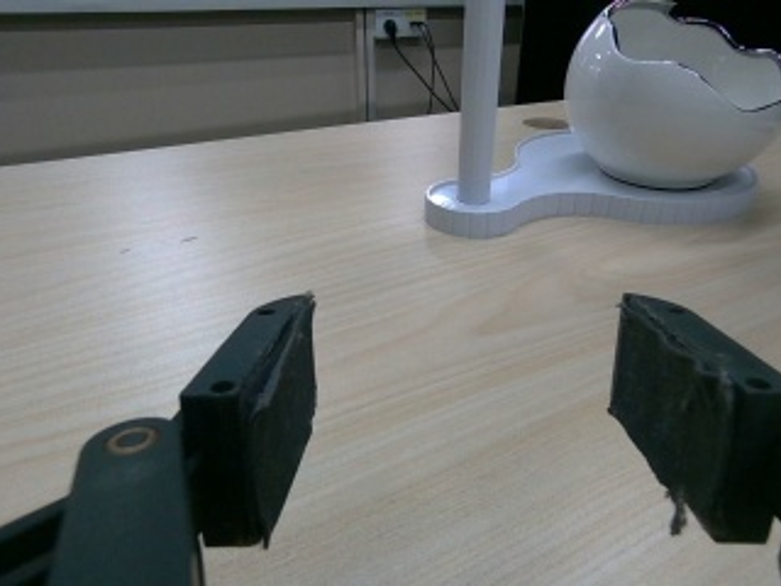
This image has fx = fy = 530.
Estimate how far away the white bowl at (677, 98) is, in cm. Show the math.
Real span ≈ 12.2 cm
Edge pixels: (574, 58), (764, 147)
Span in pixels = √((764 - 574)² + (147 - 58)²) = 210 px
Distance from the camera = focal length · real span / span in pixels = 530 · 12.2 / 210 = 30.8 cm
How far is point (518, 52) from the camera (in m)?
1.703
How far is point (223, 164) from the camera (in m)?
0.402
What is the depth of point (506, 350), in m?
0.212
